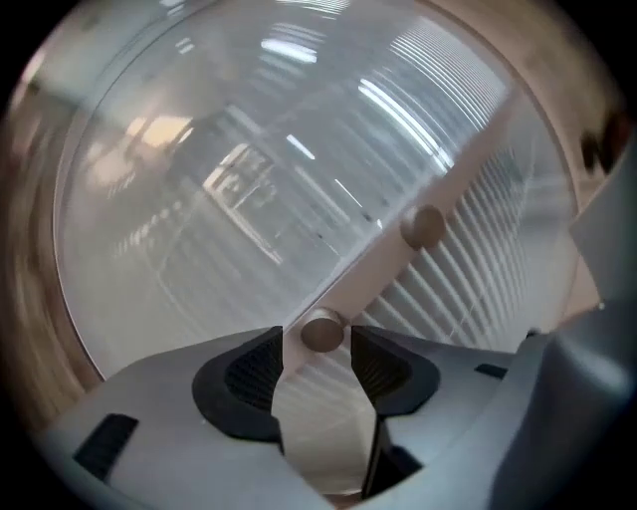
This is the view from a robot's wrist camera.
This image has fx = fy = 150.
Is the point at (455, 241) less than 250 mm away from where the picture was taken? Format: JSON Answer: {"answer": true}
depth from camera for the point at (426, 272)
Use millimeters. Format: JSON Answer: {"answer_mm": 133}
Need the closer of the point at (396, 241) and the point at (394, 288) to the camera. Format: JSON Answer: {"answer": "point at (396, 241)"}
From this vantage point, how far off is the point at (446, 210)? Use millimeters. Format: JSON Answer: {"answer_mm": 107}
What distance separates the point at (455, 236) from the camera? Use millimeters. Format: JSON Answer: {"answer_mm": 133}
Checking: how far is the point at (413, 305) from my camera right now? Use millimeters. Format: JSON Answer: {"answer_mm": 135}
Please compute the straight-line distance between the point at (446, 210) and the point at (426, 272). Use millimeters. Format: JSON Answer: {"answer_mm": 63}
